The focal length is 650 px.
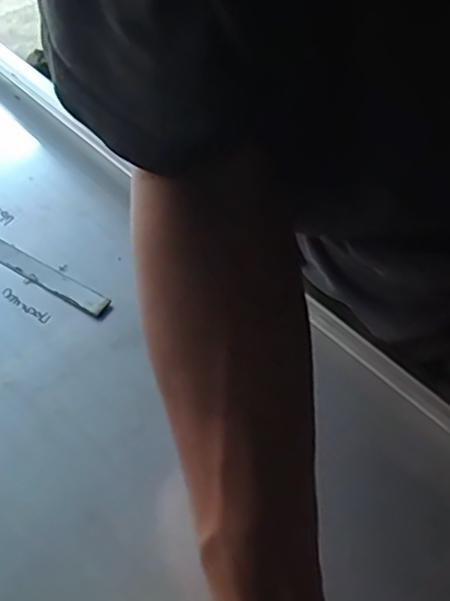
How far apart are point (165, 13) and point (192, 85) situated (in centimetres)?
3.0

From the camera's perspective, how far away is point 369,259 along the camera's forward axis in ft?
1.352

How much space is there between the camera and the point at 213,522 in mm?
292

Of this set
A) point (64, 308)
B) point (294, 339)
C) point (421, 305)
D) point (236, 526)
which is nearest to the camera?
point (236, 526)

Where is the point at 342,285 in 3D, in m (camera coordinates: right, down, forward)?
(0.081, -0.010, 0.462)

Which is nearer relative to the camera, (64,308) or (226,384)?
(226,384)

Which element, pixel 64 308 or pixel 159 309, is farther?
pixel 64 308

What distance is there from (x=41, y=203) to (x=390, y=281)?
14.16 inches

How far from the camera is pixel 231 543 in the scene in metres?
0.289

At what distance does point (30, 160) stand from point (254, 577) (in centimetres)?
51.3

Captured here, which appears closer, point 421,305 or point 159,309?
point 159,309

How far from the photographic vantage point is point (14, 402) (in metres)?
0.482

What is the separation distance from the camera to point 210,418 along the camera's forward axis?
29.4 centimetres

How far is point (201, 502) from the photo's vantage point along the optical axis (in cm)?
29.7

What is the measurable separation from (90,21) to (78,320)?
293mm

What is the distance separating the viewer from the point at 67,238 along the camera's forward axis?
59.3cm

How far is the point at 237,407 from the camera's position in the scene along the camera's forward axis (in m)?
0.298

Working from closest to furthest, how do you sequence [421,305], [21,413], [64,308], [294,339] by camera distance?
[294,339], [421,305], [21,413], [64,308]

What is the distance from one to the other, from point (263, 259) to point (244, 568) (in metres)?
0.142

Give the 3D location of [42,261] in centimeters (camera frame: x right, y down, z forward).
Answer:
(-16.1, -3.4, 56.6)

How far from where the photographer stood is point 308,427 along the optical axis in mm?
321

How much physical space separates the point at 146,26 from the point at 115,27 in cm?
1.8

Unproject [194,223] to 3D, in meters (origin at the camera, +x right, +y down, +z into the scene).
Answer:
(-0.014, -0.034, 0.296)
